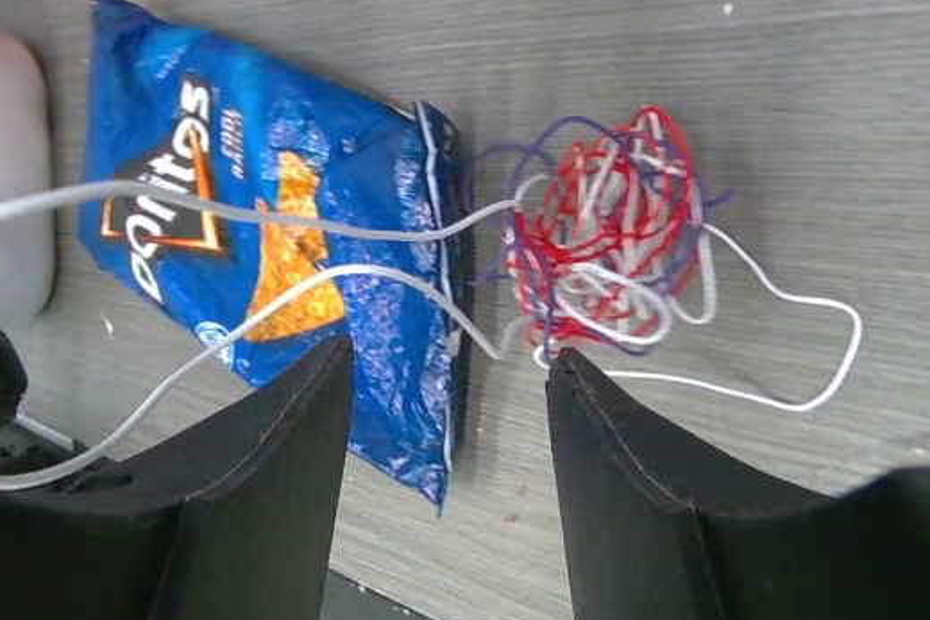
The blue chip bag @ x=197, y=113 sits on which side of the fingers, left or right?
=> left
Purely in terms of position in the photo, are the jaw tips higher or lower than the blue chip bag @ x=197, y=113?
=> lower
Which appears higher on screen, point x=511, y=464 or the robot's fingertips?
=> the robot's fingertips
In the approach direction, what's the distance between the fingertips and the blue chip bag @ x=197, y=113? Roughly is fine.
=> 23cm
